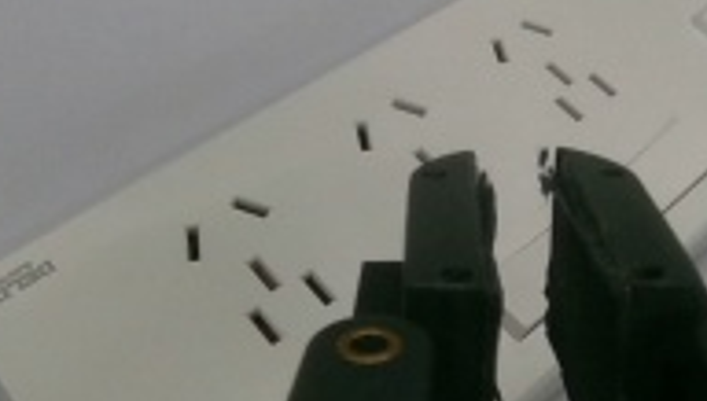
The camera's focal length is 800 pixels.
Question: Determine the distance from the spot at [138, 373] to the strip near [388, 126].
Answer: 74 mm.

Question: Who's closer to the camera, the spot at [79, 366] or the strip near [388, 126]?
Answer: The spot at [79, 366].

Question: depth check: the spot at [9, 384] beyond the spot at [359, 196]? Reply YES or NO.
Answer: NO.

